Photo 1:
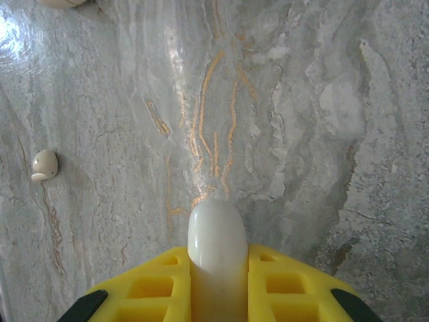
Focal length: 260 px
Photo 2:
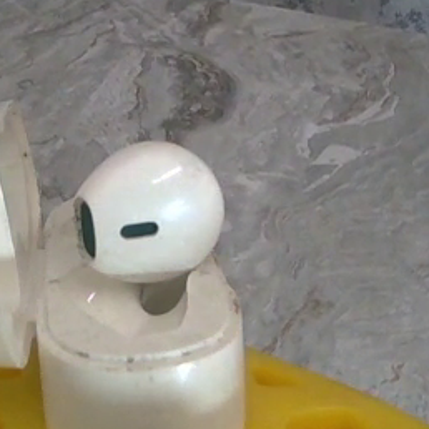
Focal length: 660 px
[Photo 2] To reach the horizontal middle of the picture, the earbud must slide right.
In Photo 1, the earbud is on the left.
